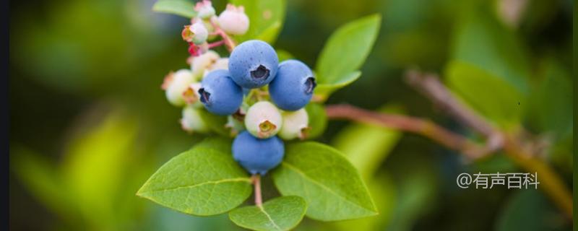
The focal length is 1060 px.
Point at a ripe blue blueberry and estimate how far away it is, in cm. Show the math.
Position in the image: (257, 152)
Opposite edges: (233, 149), (282, 157)
Span in pixels = sqrt((282 - 233)**2 + (157 - 149)**2) = 50 px
True span ~ 1.4 cm
Depth = focal length * true span / span in pixels = 1060 * 1.4 / 50 = 29.7 cm
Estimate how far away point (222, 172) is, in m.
0.295
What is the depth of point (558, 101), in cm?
38.9
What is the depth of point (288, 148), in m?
0.307
